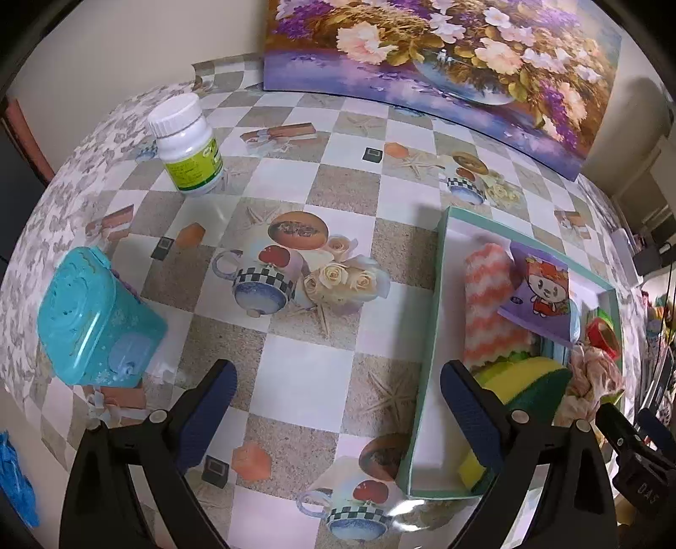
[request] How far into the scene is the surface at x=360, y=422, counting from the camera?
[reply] 6.5 inches
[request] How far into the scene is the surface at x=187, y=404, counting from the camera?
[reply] 2.9 inches
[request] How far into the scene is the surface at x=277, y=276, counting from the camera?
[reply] 7.9 inches
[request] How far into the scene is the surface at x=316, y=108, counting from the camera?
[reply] 11.7 inches
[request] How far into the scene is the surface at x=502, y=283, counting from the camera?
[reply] 6.3 inches
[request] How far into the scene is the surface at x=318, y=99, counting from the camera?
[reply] 12.2 inches
